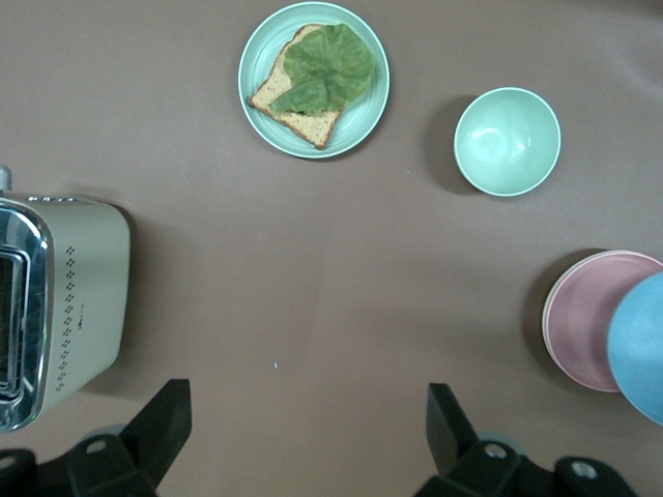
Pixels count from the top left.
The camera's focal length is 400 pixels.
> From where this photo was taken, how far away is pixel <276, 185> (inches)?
22.1 inches
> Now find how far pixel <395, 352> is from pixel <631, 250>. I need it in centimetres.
36.6 centimetres
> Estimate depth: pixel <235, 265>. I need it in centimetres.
57.6 centimetres
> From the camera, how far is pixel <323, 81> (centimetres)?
51.2 centimetres
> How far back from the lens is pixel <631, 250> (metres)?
0.566 metres
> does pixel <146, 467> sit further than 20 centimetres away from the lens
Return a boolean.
false
